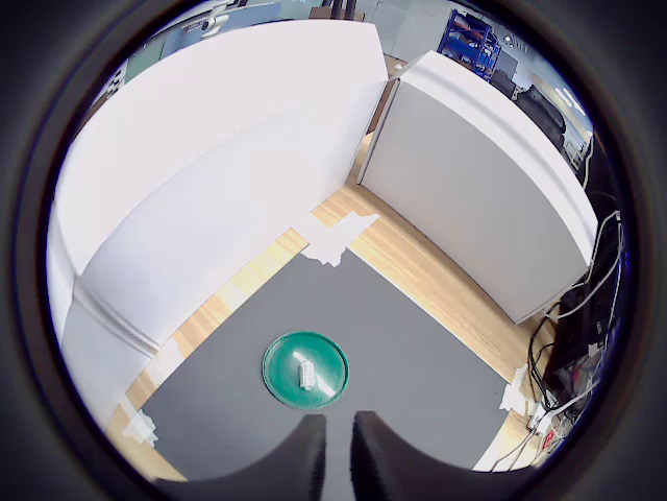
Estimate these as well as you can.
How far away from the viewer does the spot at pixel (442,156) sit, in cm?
It's 29.9 cm away.
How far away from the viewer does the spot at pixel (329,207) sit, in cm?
It's 39.2 cm away.
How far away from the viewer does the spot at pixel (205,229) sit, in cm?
It's 21.1 cm away.
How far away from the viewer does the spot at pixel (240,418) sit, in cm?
It's 23.6 cm away.
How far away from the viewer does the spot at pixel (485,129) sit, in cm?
It's 23.7 cm away.
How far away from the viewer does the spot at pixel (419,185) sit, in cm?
It's 35.4 cm away.
